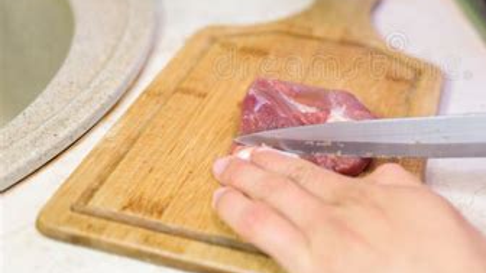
Prompt: The point at [159, 139] vs the point at [240, 6], which is nearer the lens?
Response: The point at [159, 139] sits closer.

Prompt: Is the raw meat piece @ [303, 111] nearer than 50 centimeters to the camera or not?
Response: no

Prompt: How distant is the raw meat piece @ [303, 111] from the point at [136, 5]?
Response: Close to 19.2 centimeters.

Prompt: Report the depth value at the point at [219, 122].
Response: The camera is 74.3 centimeters from the point at [219, 122].

Prompt: What's the camera depth reading for the point at [136, 5]?
Response: It's roughly 84.9 centimeters from the lens.

